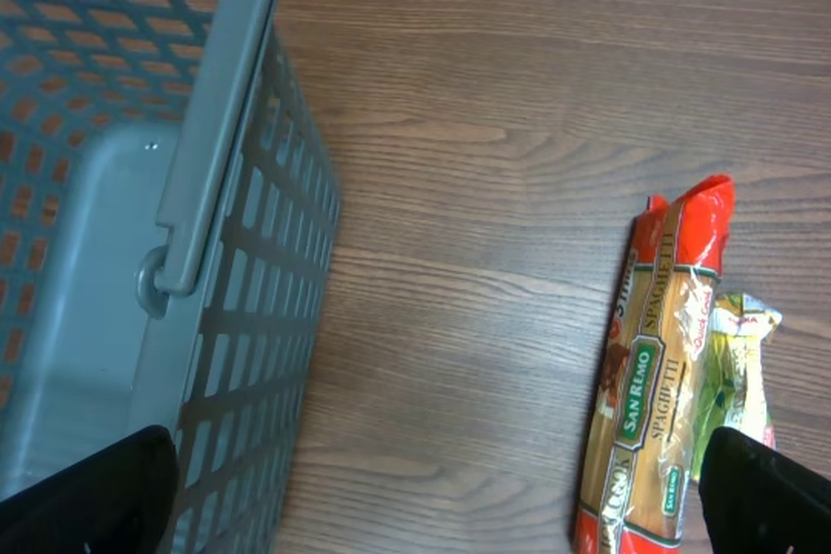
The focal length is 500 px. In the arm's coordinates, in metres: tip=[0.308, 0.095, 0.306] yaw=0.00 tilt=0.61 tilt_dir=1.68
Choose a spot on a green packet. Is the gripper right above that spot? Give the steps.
Green packet: pixel (744, 320)
Going straight down, the gripper lands at: (457, 379)
Error right in the image ≈ 0.200 m
Error up in the image ≈ 0.044 m
Image right, in the arm's axes = (cos(yaw), sin(yaw)) = (cos(0.00), sin(0.00)) = (1.000, 0.000)
Image up, in the arm's axes = (-sin(yaw), cos(yaw)) = (0.000, 1.000)
Move = error right · image right + error up · image up = 0.200 · (1.000, 0.000) + 0.044 · (0.000, 1.000) = (0.200, 0.044) m
Goal = tip + move = (0.308, 0.095) + (0.200, 0.044) = (0.508, 0.139) m
Distance to move = √(0.200² + 0.044²) = 0.205 m
Lined up (within 0.02 m)? 0.205 ≥ 0.02, so no
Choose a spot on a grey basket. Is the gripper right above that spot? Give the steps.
Grey basket: pixel (139, 200)
Going straight down, the gripper lands at: (457, 379)
Error right in the image ≈ -0.284 m
Error up in the image ≈ 0.151 m
Image right, in the arm's axes = (cos(yaw), sin(yaw)) = (cos(0.00), sin(0.00)) = (1.000, 0.000)
Image up, in the arm's axes = (-sin(yaw), cos(yaw)) = (0.000, 1.000)
Move = error right · image right + error up · image up = -0.284 · (1.000, 0.000) + 0.151 · (0.000, 1.000) = (-0.284, 0.151) m
Goal = tip + move = (0.308, 0.095) + (-0.284, 0.151) = (0.024, 0.246) m
Distance to move = √((-0.284)² + 0.151²) = 0.322 m
Lined up (within 0.02 m)? 0.322 ≥ 0.02, so no
